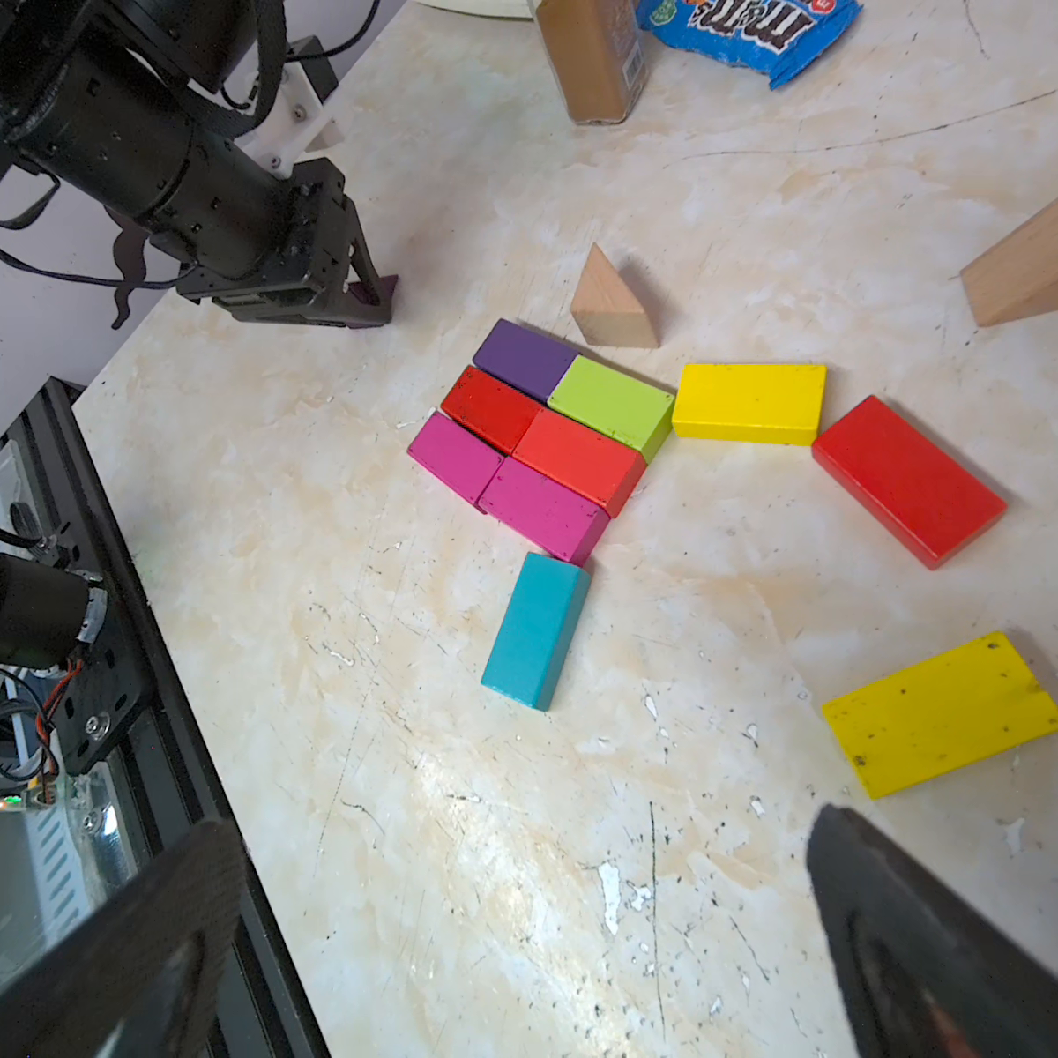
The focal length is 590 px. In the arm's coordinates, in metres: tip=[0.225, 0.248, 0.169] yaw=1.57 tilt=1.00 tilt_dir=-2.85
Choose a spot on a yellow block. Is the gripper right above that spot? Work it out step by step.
Yellow block: pixel (969, 703)
Where the gripper would land: (696, 843)
Offset right in the picture ≈ 0.094 m
Offset up in the picture ≈ 0.039 m
Picture right, in the arm's axes = (cos(yaw), sin(yaw)) = (cos(1.57), sin(1.57)) = (0.001, 1.000)
Picture up, in the arm's axes = (-sin(yaw), cos(yaw)) = (-1.000, 0.001)
Move = offset right × picture right + offset up × picture up = 0.094 × (0.001, 1.000) + 0.039 × (-1.000, 0.001) = (-0.039, 0.094) m
New position = tip + move = (0.225, 0.248) + (-0.039, 0.094) = (0.186, 0.342) m
Length of the move = √((-0.039)² + 0.094²) = 0.102 m
Lined up (within 0.02 m)? 0.102 ≥ 0.02, so no
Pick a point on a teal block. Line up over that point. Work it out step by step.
Teal block: pixel (522, 670)
Where the gripper would land: (696, 843)
Offset right in the picture ≈ -0.065 m
Offset up in the picture ≈ 0.062 m
Picture right, in the arm's axes = (cos(yaw), sin(yaw)) = (cos(1.57), sin(1.57)) = (0.001, 1.000)
Picture up, in the arm's axes = (-sin(yaw), cos(yaw)) = (-1.000, 0.001)
Move = offset right × picture right + offset up × picture up = -0.065 × (0.001, 1.000) + 0.062 × (-1.000, 0.001) = (-0.062, -0.065) m
New position = tip + move = (0.225, 0.248) + (-0.062, -0.065) = (0.163, 0.183) m
Length of the move = √((-0.062)² + (-0.065)²) = 0.090 m
Lined up already (within 0.02 m)? 0.090 ≥ 0.02, so no
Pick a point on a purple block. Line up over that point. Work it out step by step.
Purple block: pixel (528, 358)
Where the gripper would land: (696, 843)
Offset right in the picture ≈ -0.060 m
Offset up in the picture ≈ 0.219 m
Picture right, in the arm's axes = (cos(yaw), sin(yaw)) = (cos(1.57), sin(1.57)) = (0.001, 1.000)
Picture up, in the arm's axes = (-sin(yaw), cos(yaw)) = (-1.000, 0.001)
Move = offset right × picture right + offset up × picture up = -0.060 × (0.001, 1.000) + 0.219 × (-1.000, 0.001) = (-0.219, -0.060) m
New position = tip + move = (0.225, 0.248) + (-0.219, -0.060) = (0.006, 0.188) m
Length of the move = √((-0.219)² + (-0.060)²) = 0.227 m
Lined up already (within 0.02 m)? 0.227 ≥ 0.02, so no
